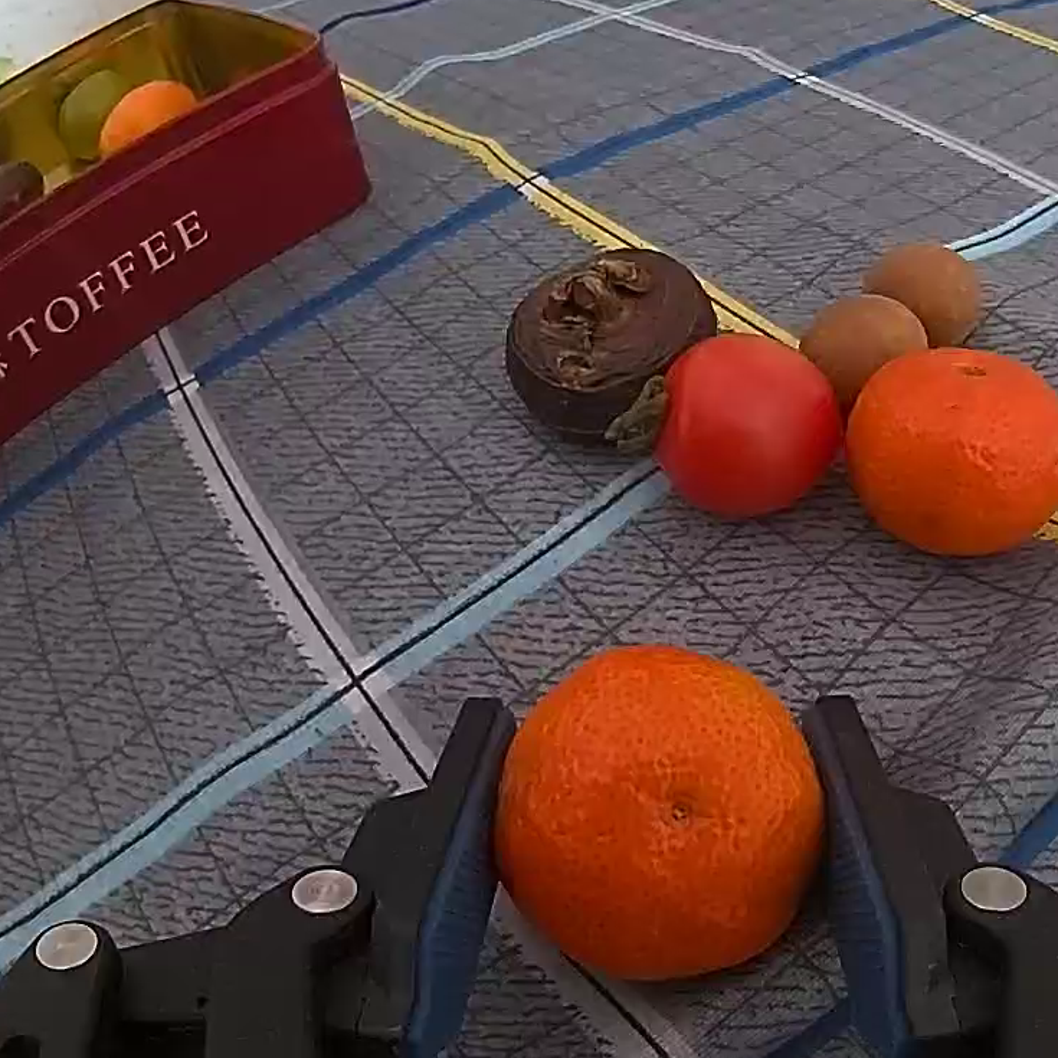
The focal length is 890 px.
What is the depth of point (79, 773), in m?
0.130
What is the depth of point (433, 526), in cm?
16.1
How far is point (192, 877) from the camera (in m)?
0.118
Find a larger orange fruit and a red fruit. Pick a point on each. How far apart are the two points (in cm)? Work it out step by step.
Larger orange fruit: pixel (655, 837), depth ~ 8.9 cm
Red fruit: pixel (752, 433), depth ~ 13.9 cm
Gap across the image ~ 4.8 cm
Depth gap = 13.9 - 8.9 = 5.0 cm
Straight-line distance = sqrt(gap across the image**2 + depth gap**2) = sqrt(4.8**2 + 5.0**2) = 6.9 cm
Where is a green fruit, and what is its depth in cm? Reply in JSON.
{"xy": [95, 95], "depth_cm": 27.4}
